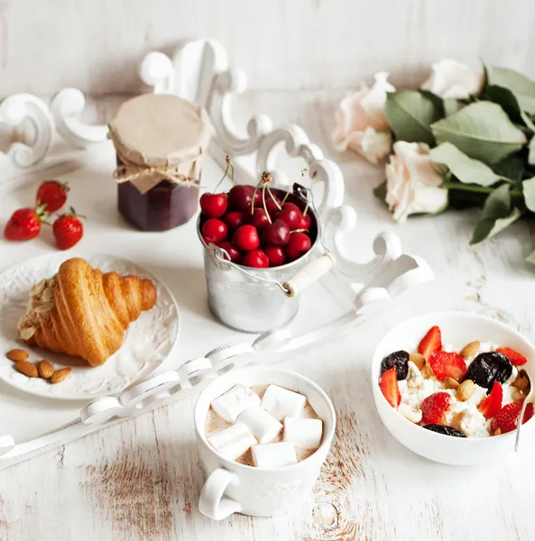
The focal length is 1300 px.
Estimate depth: the paper lid on jar seen at [160, 130]. Tell me briefly. -> About 1.158 m.
If you measured straight from the croissant seen at [85, 310] to the paper lid on jar seen at [160, 130] with a ruler, what would you get? Tell me briefly. -> About 0.193 m, straight-line.
From where this photo was taken, how far away is the white mug? Answer in a sentence. -> It's 0.945 m away.
Depth to the glass jam jar seen at [158, 159], please. Tell me briefly. -> Close to 1.132 m.
Which is farther out, the point at [528, 298] or the cottage cheese? Answer in a sentence. -> I think the point at [528, 298].
Are the camera and the croissant less than 0.5 m apart? (yes/no) -> No
camera to the metal bucket distance pls
Tell me briefly. -> Looks like 1.079 m.
